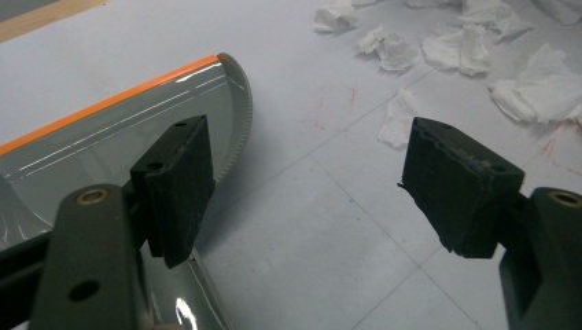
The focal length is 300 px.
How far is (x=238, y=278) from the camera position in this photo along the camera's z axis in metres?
0.157

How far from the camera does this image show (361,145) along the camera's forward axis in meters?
0.199

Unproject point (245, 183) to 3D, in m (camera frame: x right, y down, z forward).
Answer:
(-0.029, 0.012, 0.189)

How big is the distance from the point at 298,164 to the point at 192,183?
0.110 m

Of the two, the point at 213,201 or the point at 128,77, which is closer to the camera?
the point at 213,201

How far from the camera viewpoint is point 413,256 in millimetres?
158

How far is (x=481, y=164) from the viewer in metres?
0.077

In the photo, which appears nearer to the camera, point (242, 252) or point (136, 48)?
point (242, 252)

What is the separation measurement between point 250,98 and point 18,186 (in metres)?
0.167

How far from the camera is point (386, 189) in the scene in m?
0.180

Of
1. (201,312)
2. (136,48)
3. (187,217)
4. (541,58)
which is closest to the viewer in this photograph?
(187,217)

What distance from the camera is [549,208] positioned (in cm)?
6.8

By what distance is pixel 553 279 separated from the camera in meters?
0.055

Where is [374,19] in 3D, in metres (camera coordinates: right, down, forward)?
(0.076, -0.134, 0.273)

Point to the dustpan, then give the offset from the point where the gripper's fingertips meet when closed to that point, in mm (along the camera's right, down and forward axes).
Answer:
(103, 145), offset (-140, -10, 106)

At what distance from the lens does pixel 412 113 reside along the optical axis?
0.210 metres

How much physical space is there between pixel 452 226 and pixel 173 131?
8.9 centimetres
